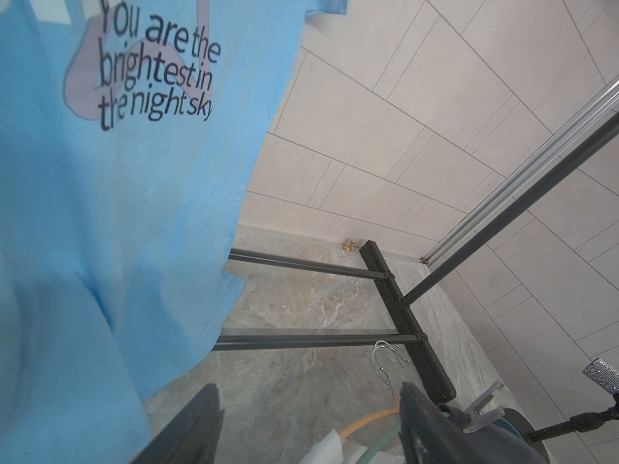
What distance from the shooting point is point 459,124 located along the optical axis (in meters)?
0.564

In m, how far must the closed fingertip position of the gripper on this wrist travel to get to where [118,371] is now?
0.220

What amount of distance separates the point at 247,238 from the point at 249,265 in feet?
0.230

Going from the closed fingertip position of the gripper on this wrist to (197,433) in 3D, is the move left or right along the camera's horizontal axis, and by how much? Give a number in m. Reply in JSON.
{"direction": "left", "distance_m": 0.032}

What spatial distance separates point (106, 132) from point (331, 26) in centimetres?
34.5

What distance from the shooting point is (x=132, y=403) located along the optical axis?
238 millimetres

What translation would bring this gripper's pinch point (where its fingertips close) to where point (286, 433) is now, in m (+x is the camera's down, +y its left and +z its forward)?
(0.191, 0.030, 0.234)

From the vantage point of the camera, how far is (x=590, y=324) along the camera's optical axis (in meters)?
0.578

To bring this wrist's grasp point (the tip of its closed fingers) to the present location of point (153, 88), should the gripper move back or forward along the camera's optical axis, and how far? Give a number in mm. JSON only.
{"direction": "forward", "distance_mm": 96}

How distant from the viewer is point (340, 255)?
2.150ft

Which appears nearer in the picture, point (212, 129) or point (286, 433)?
point (212, 129)

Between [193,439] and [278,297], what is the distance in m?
0.407

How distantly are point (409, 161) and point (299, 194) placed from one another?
260mm

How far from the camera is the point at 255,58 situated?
27.0 centimetres

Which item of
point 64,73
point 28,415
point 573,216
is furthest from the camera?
point 573,216

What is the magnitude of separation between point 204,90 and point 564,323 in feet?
2.848

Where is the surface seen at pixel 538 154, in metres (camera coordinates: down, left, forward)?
(-0.191, -0.603, 0.686)

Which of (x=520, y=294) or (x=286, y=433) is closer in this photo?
(x=286, y=433)

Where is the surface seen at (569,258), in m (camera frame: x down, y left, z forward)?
(0.062, -0.636, 0.626)

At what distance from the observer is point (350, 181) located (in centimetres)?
59.0

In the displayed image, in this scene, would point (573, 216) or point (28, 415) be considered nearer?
point (28, 415)

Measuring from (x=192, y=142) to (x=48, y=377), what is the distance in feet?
0.684

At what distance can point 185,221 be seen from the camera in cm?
32.3

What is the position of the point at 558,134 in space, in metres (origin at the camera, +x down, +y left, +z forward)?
(-0.230, -0.630, 0.660)

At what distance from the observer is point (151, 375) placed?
0.284 metres

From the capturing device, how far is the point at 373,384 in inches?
17.38

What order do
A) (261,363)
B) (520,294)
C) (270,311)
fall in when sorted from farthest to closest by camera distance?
(520,294), (270,311), (261,363)
